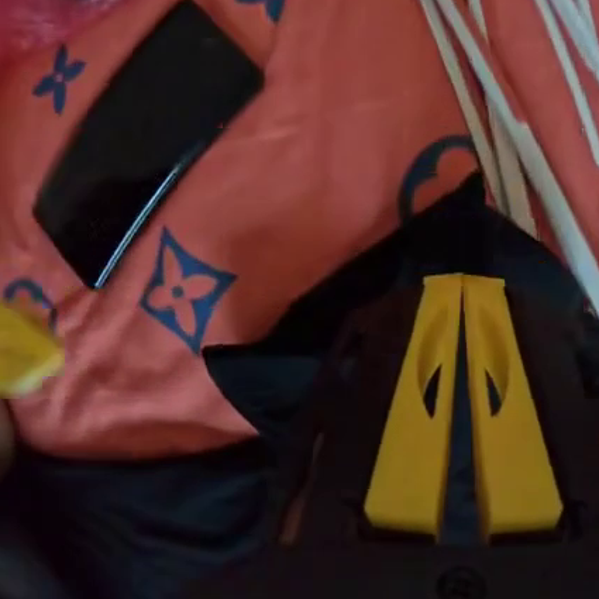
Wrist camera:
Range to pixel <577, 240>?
203 millimeters
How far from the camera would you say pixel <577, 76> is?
191 millimeters
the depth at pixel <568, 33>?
186 millimeters
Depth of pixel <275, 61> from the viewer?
248 millimeters
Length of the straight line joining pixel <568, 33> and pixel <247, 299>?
292 millimeters
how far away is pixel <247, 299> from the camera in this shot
284 millimeters
